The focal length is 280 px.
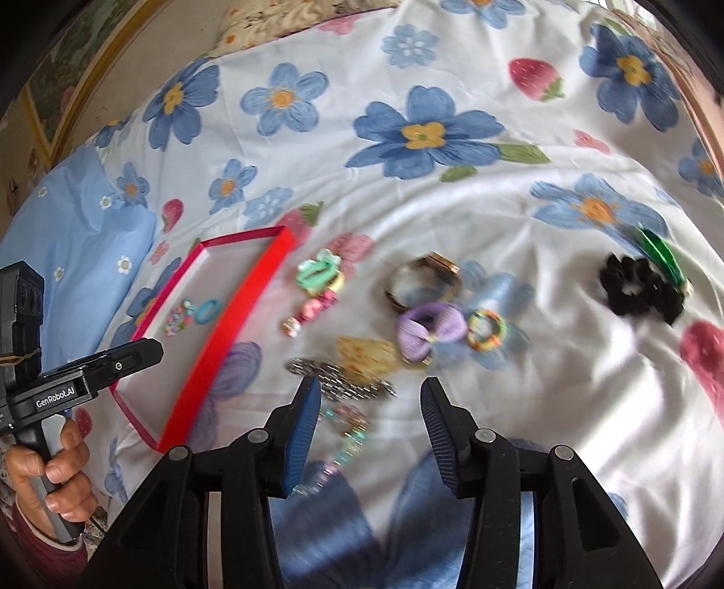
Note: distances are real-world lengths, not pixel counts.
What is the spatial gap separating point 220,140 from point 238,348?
1.676 feet

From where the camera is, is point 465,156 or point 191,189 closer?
point 465,156

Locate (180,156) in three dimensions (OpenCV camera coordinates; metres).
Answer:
(-0.459, -0.379, 0.494)

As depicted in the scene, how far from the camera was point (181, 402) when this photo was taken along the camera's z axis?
19.7 centimetres

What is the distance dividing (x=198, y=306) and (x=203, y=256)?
130 millimetres

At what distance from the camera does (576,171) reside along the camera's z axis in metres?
0.26

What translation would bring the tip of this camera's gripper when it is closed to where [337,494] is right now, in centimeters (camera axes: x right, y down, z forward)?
(-1.9, 7.3, 1.0)

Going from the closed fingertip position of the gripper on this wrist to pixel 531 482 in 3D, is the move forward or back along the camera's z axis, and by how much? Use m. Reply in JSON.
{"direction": "back", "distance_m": 0.068}

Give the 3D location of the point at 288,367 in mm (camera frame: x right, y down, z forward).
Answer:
(-65, 47, 222)

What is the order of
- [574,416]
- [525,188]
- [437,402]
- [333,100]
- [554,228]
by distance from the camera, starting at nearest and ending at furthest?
[437,402]
[574,416]
[554,228]
[525,188]
[333,100]

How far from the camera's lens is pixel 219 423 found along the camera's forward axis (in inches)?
8.17

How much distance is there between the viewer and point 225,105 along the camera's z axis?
0.41 meters

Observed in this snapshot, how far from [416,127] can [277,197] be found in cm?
28.6

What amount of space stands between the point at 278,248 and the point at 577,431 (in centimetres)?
32.4

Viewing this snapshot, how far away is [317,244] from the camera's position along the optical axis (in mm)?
341

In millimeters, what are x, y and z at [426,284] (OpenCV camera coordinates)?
(52, -23, 240)

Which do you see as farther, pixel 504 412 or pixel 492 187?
pixel 492 187

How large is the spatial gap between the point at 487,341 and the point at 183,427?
266mm

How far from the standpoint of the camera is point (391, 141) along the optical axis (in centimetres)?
44.0

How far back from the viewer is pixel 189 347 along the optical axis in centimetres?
28.3

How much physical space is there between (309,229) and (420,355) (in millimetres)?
252

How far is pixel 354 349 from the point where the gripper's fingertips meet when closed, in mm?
65

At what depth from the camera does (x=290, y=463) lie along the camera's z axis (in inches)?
2.77

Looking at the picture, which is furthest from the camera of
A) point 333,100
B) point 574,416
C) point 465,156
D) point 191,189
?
point 191,189

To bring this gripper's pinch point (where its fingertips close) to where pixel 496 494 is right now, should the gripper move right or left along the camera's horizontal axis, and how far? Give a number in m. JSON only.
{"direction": "right", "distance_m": 0.030}

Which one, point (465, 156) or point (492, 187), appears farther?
point (465, 156)

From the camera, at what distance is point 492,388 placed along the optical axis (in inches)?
6.26
